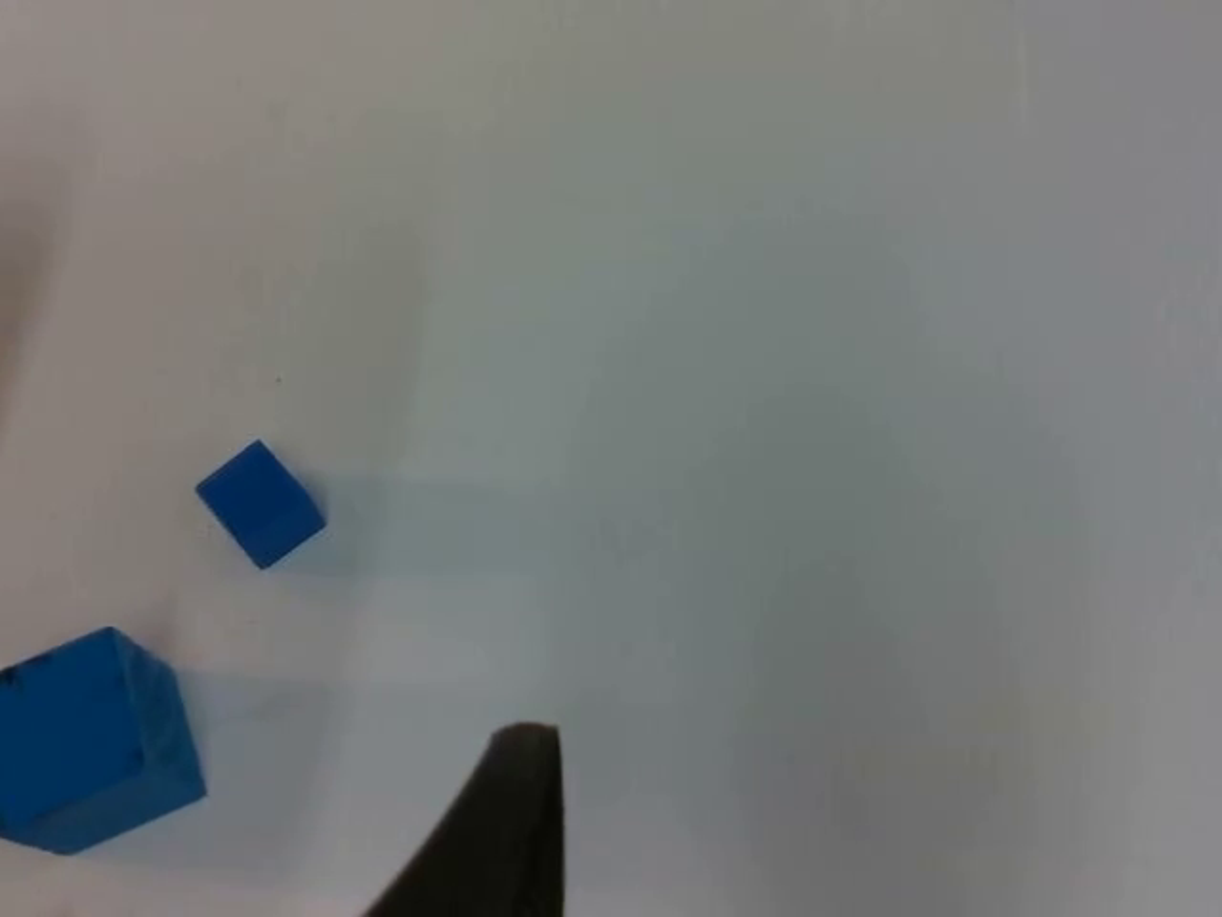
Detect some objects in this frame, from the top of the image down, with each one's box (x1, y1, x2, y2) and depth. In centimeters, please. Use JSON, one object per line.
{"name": "blue cube", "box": [197, 441, 325, 569], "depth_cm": 41.5}
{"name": "blue cube", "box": [0, 629, 206, 854], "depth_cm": 35.9}

